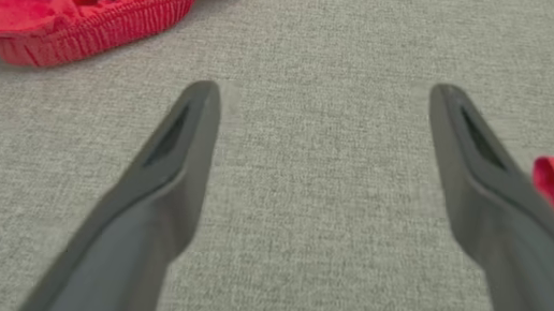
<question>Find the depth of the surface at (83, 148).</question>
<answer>20.0 centimeters</answer>
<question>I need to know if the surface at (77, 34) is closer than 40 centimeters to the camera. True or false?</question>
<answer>true</answer>
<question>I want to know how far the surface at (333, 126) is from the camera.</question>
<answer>20.7 centimeters</answer>
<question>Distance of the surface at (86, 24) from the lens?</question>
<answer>21.3 centimeters</answer>
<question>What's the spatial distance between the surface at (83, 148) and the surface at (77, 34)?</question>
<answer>5.0 centimeters</answer>
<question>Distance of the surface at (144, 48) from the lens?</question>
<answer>23.3 centimeters</answer>
